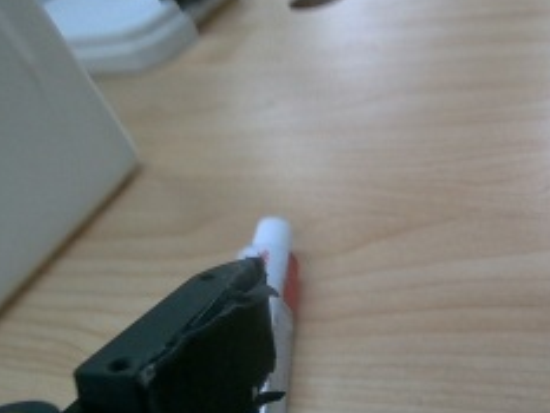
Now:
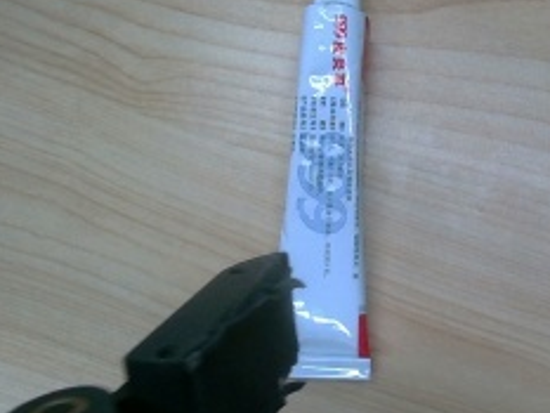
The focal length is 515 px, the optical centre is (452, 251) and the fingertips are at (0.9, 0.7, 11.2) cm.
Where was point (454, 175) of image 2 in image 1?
[386, 376]
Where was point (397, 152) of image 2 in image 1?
[327, 365]
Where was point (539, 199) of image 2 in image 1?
[484, 380]
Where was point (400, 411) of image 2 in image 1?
out of view
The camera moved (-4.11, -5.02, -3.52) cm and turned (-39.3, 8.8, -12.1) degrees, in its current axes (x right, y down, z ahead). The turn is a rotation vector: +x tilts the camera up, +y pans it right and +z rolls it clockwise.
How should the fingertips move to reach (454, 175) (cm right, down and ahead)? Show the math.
In image 1: (386, 376)
Lens distortion: small
Without the rotation = (386, 376) rotated by (39.3, -8.8, 12.1) degrees = (304, -26)
Disparity in y = -26 - 175 = -201 px
Pixels from centre = -26 - 251 = -277 px
Depth = (focal length · move down - pixels from centre · move ahead) / disparity = (515 · (-5.02) - (-277) · (-3.52)) / (-201) = (-2585.3 - 975.04) / (-201) = -3560.34 / (-201) = 17.7 cm
Right of the camera = (x - centre x) · depth / focal length = (454 - 452) · 17.7 / 515 = 0.1 cm
Down from the camera = (y - centre y) · depth / focal length = (175 - 251) · 17.7 / 515 = -2.6 cm
From the fingertips = (right, down, depth) - fingertips = (0.1, -2.6, 17.7) - (0.9, 0.7, 11.2) = (-0.8, -3.3, 6.5) cm
Between the fingers? no
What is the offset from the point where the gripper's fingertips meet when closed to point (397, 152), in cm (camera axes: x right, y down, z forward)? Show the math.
In image 1: (327, 365)
Lens distortion: small
Without the rotation = (327, 365) rotated by (39.3, -8.8, 12.1) degrees = (234, -58)
Disparity in y = -58 - 152 = -210 px
Pixels from centre = -58 - 251 = -309 px
Depth = (focal length · move down - pixels from centre · move ahead) / disparity = (515 · (-5.02) - (-309) · (-3.52)) / (-210) = (-2585.3 - 1087.68) / (-210) = -3672.98 / (-210) = 17.5 cm
Right of the camera = (x - centre x) · depth / focal length = (397 - 452) · 17.5 / 515 = -1.9 cm
Down from the camera = (y - centre y) · depth / focal length = (152 - 251) · 17.5 / 515 = -3.4 cm
From the fingertips = (right, down, depth) - fingertips = (-1.9, -3.4, 17.5) - (0.9, 0.7, 11.2) = (-2.8, -4.1, 6.3) cm
Between the fingers? no
